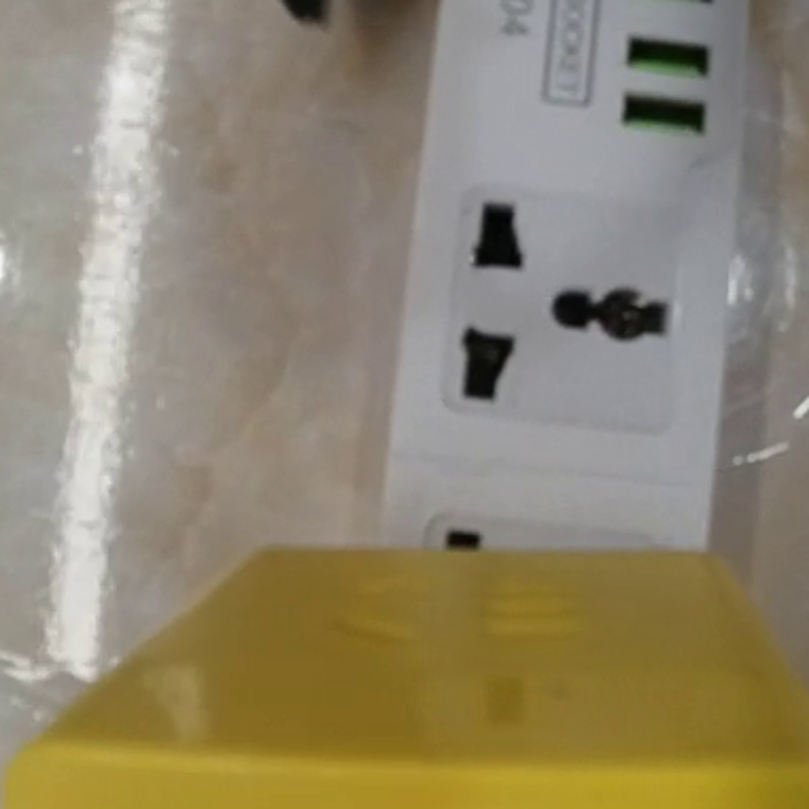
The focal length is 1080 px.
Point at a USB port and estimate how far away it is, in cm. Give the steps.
Location: (646, 113)
Opposite edges: (625, 110), (703, 119)
Apparent size = √((703 − 625)² + (119 − 110)²) = 79 px
Physical size ≈ 1.2 cm
Distance from the camera = focal length × physical size ÷ apparent size = 1080 × 1.2 ÷ 79 = 16.4 cm
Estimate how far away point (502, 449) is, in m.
0.157
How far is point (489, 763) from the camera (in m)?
0.060
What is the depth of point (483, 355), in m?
0.158
